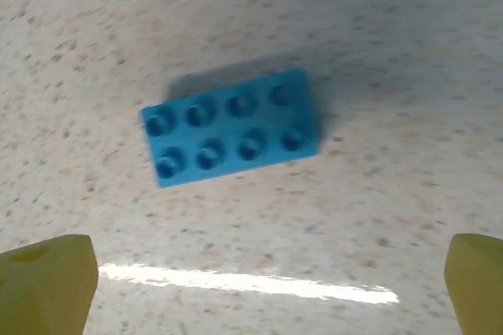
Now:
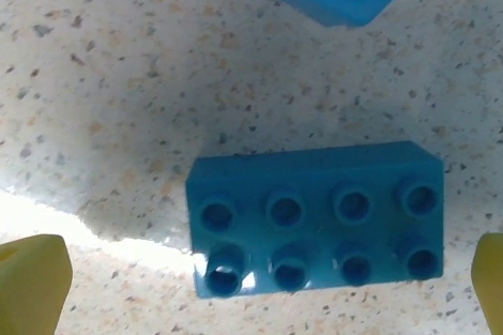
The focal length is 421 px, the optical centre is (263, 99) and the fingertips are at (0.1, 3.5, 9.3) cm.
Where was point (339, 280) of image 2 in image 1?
[241, 160]
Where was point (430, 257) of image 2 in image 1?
[300, 134]
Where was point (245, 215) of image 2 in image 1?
[173, 125]
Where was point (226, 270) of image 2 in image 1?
[168, 163]
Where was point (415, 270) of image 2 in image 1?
[290, 146]
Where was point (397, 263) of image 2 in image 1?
[278, 143]
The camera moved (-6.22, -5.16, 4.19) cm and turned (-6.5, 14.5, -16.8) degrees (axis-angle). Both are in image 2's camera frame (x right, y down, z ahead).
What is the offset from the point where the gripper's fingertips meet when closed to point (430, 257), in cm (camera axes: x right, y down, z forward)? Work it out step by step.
Same point in image 1: (300, 134)
Lens distortion: small
Without the rotation = (300, 134) rotated by (6.5, -14.5, 16.8) degrees = (189, 80)
Shift in x = 189 - 430 = -241 px
Pixels from centre = 189 - 263 = -74 px
Depth = (focal length * move right - pixels from centre * move ahead) / shift = (421 * (-6.22) - (-74) * 4.19) / (-241) = (-2618.62 - (-310.06)) / (-241) = -2308.56 / (-241) = 9.6 cm
Right of the camera = (x - centre x) * depth / focal length = (430 - 263) * 9.6 / 421 = 3.8 cm
Down from the camera = (y - centre y) * depth / focal length = (257 - 99) * 9.6 / 421 = 3.6 cm
From the fingertips = (right, down, depth) - fingertips = (3.8, 3.6, 9.6) - (0.1, 3.5, 9.3) = (3.7, 0.1, 0.3) cm
Would the fingertips close on that exact spot? maybe
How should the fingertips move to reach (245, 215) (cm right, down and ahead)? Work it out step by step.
Same point in image 1: (173, 125)
Lens distortion: small
Without the rotation = (173, 125) rotated by (6.5, -14.5, 16.8) degrees = (57, 31)
Shift in x = 57 - 245 = -188 px
Pixels from centre = 57 - 263 = -206 px
Depth = (focal length * move right - pixels from centre * move ahead) / shift = (421 * (-6.22) - (-206) * 4.19) / (-188) = (-2618.62 - (-863.14)) / (-188) = -1755.48 / (-188) = 9.3 cm
Right of the camera = (x - centre x) * depth / focal length = (245 - 263) * 9.3 / 421 = -0.4 cm
Down from the camera = (y - centre y) * depth / focal length = (215 - 99) * 9.3 / 421 = 2.6 cm
From the fingertips = (right, down, depth) - fingertips = (-0.4, 2.6, 9.3) - (0.1, 3.5, 9.3) = (-0.5, -0.9, 0.0) cm
Would the fingertips close on that exact spot? yes
